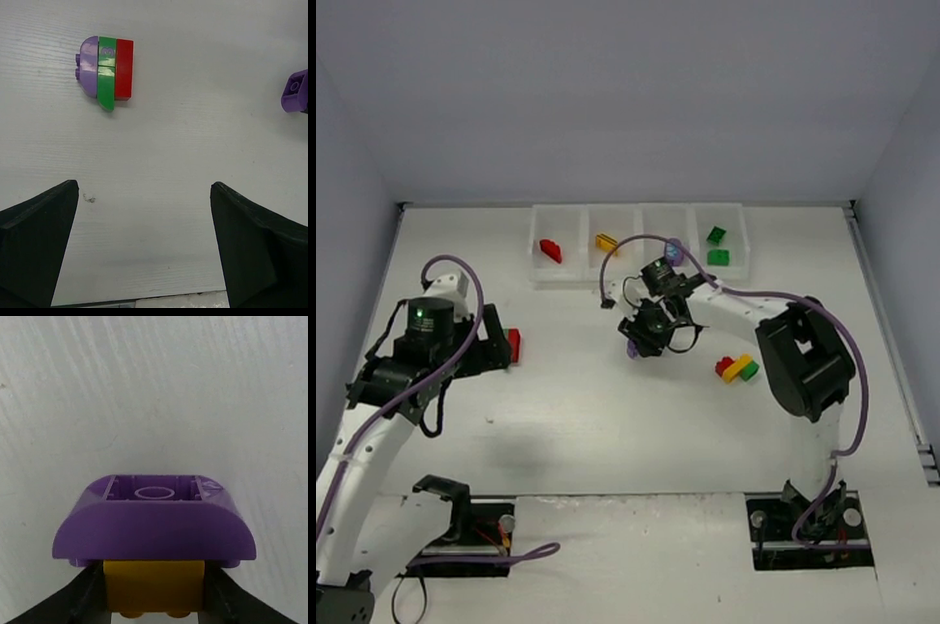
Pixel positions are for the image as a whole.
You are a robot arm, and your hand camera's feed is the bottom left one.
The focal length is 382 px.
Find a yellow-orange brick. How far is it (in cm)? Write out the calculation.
Location: (154, 582)
Endpoints: (106, 588), (203, 588)
Size in pixels = 203 - 106 = 97 px
Real size ≈ 3.0 cm
Depth = focal length · real size / size in pixels = 382 · 3.0 / 97 = 11.8 cm
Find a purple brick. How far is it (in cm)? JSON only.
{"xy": [154, 528], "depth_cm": 11.0}
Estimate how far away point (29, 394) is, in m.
0.131
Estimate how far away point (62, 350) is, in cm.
12.6
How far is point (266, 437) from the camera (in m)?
0.134
